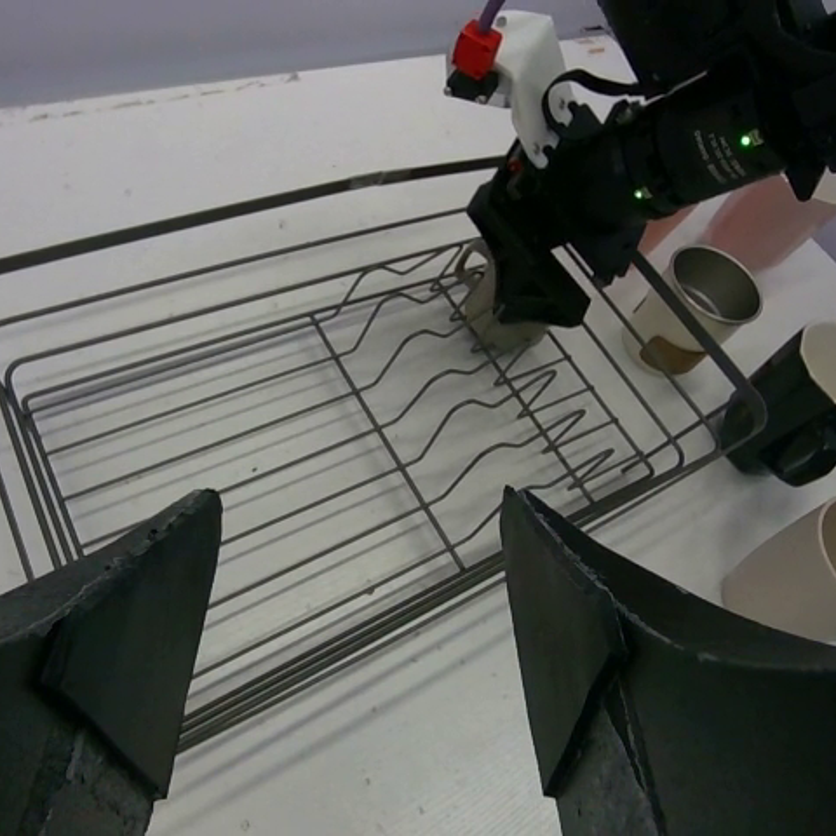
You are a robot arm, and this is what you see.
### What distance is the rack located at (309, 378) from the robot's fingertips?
33.7 cm

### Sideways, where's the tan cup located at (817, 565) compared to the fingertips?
Right 25.5 cm

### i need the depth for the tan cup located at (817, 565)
38.9 cm

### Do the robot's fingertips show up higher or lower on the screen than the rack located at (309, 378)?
Lower

